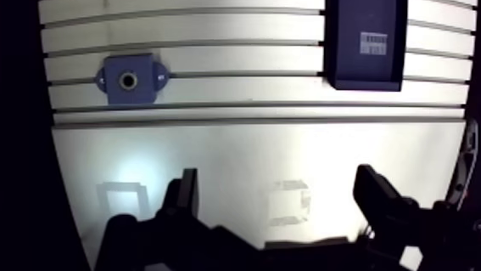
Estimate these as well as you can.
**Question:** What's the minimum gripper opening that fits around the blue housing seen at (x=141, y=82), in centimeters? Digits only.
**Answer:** 7.6

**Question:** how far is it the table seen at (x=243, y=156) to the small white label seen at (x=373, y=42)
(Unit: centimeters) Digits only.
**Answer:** 29.1

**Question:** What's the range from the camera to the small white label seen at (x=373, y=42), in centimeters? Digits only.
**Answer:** 47.6

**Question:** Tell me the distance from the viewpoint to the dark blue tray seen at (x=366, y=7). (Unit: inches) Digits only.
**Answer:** 17.9

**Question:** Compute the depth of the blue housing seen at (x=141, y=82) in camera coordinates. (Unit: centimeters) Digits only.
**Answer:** 48.2

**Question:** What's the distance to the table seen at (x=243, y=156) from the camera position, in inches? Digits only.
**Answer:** 21.5

